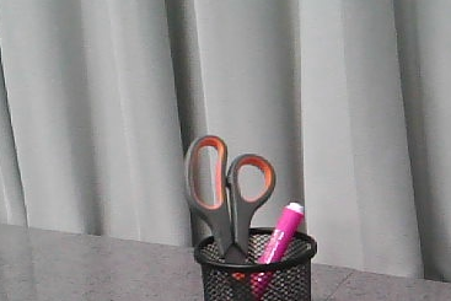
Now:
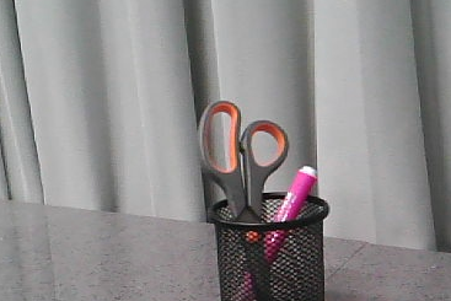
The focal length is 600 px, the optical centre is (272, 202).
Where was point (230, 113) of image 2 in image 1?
[216, 147]
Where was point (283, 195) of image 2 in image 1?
[270, 231]
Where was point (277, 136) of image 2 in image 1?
[263, 170]
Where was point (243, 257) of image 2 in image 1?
[230, 296]
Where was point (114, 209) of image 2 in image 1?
[99, 232]
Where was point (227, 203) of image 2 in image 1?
[214, 239]
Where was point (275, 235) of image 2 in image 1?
[263, 274]
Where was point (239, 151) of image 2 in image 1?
[225, 186]
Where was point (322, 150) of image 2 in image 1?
[309, 173]
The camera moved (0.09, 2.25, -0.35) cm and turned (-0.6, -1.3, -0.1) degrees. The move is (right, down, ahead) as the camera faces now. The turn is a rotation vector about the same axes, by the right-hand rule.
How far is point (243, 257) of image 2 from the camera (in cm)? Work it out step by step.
Same point in image 1: (230, 296)
Lens distortion: small
Without the rotation = (230, 296) rotated by (0.6, 1.3, 0.1) degrees = (244, 289)
Disparity in y = 289 − 257 = 32 px
Pixels from centre = 289 − 202 = 87 px
Depth = (focal length × move down − pixels from centre × move ahead) / disparity = (600 × 2.25 − 87 × (-0.35)) / 32 = (1350 − (-30.45)) / 32 = 1380.45 / 32 = 43.1 cm
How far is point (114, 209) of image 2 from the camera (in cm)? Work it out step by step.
Same point in image 1: (99, 232)
Lens distortion: small
Without the rotation = (99, 232) rotated by (0.6, 1.3, 0.1) degrees = (114, 225)
Disparity in y = 225 − 209 = 16 px
Pixels from centre = 225 − 202 = 23 px
Depth = (focal length × move down − pixels from centre × move ahead) / disparity = (600 × 2.25 − 23 × (-0.35)) / 16 = (1350 − (-8.05)) / 16 = 1358.05 / 16 = 84.9 cm
